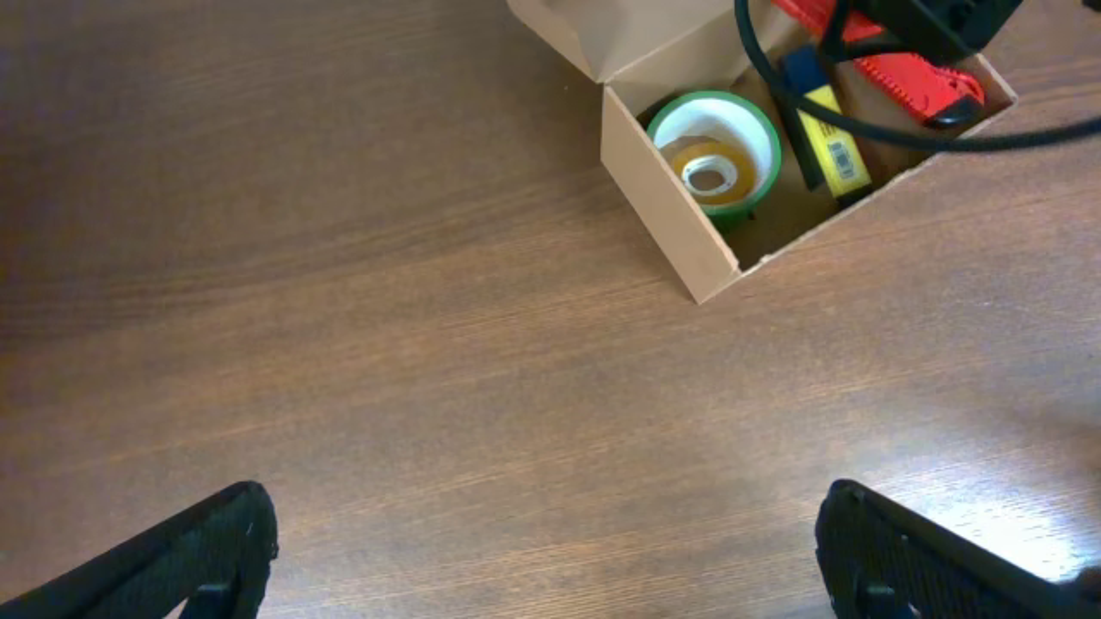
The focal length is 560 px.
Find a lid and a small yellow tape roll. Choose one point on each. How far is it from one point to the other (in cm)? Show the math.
Lid: pixel (606, 33), depth ≈ 33.7 cm
Small yellow tape roll: pixel (716, 157), depth ≈ 40.5 cm
Difference in the image plane ≈ 10.3 cm
Depth difference = 40.5 − 33.7 = 6.8 cm
Total distance = √(difference in the image plane² + depth difference²) = √(10.3² + 6.8²) = 12.3 cm
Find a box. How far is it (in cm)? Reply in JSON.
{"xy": [656, 49], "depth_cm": 33.4}
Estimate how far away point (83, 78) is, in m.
0.474
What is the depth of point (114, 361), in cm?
42.4
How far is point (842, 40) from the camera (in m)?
0.305
